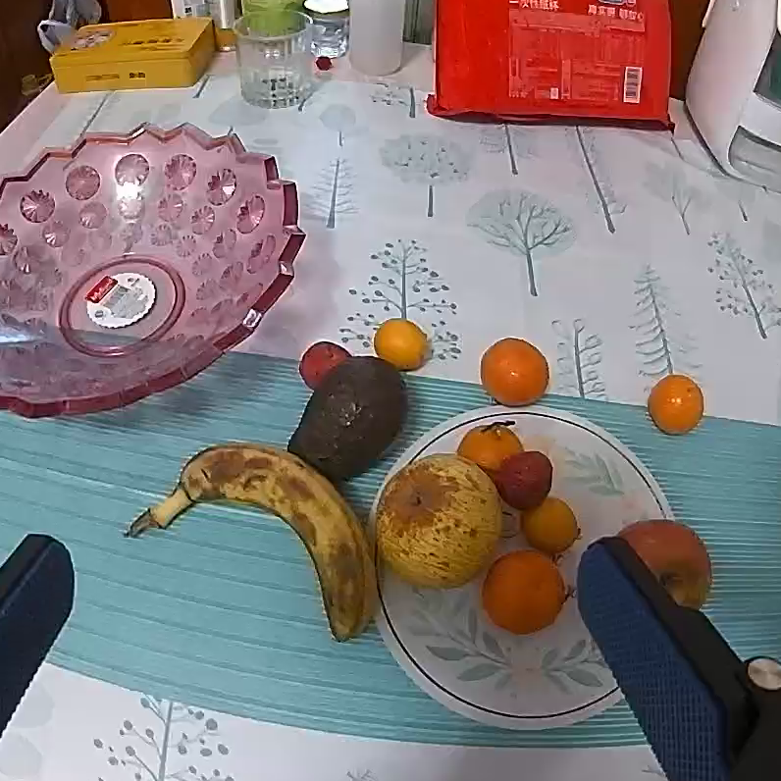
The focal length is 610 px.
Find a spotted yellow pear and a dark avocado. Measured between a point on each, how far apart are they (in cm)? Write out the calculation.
Spotted yellow pear: pixel (438, 521), depth ≈ 28.8 cm
Dark avocado: pixel (349, 415), depth ≈ 33.3 cm
Gap in the image plane ≈ 6.5 cm
Depth gap = 33.3 - 28.8 = 4.5 cm
Total distance = sqrt(gap in the image plane^2 + depth gap^2) = sqrt(6.5^2 + 4.5^2) = 7.9 cm
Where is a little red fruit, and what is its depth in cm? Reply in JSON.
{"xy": [524, 477], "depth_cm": 30.6}
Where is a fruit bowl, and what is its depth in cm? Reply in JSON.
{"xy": [112, 271], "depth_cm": 46.0}
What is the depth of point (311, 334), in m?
0.425
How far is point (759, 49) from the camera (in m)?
0.422
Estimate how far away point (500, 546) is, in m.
0.338
